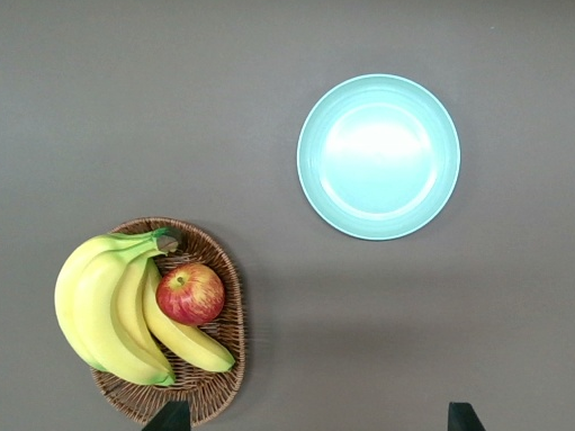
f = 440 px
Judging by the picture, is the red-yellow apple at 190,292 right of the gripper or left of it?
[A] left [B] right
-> A
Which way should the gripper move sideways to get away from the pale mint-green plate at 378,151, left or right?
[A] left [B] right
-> A
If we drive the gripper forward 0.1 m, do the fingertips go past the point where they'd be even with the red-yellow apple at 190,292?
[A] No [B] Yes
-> A
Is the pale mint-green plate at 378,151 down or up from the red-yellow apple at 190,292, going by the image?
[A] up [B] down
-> A
